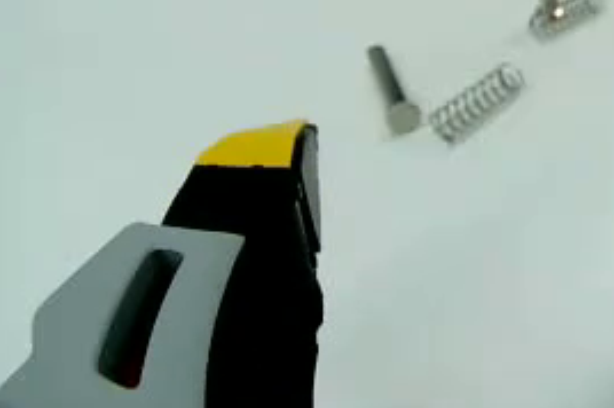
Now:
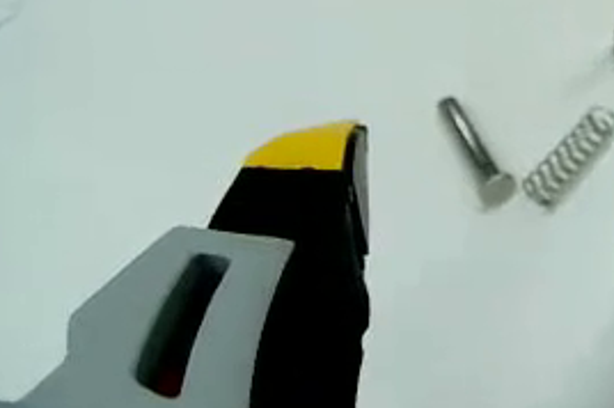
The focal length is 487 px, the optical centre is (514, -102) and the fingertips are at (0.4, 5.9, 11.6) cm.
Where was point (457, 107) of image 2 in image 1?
[383, 54]
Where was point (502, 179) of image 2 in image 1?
[408, 109]
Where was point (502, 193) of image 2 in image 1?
[408, 123]
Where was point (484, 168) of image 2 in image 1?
[394, 99]
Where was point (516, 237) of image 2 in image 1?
[418, 161]
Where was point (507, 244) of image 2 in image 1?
[409, 166]
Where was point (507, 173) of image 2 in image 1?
[414, 105]
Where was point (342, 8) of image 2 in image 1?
out of view
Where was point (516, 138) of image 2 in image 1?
[429, 81]
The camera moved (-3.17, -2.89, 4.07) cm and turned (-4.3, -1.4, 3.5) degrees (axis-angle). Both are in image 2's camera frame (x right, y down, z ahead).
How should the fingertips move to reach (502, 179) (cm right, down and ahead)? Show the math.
In image 1: (408, 109)
Lens distortion: too large to triangulate
Depth by eye ≈ 17.1 cm
Right of the camera ≈ -0.5 cm
Down from the camera ≈ 11.2 cm
From the fingertips = (right, down, depth) - fingertips = (-0.5, 11.2, 17.1) - (0.4, 5.9, 11.6) = (-0.9, 5.3, 5.5) cm
Would the fingertips close on that exact spot? no
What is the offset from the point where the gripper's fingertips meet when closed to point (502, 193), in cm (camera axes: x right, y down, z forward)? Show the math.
In image 1: (408, 123)
Lens distortion: too large to triangulate
Depth by eye ≈ 17.2 cm
Right of the camera ≈ -0.5 cm
Down from the camera ≈ 12.0 cm
From the fingertips = (right, down, depth) - fingertips = (-0.5, 12.0, 17.2) - (0.4, 5.9, 11.6) = (-0.9, 6.1, 5.6) cm
Would the fingertips close on that exact spot? no
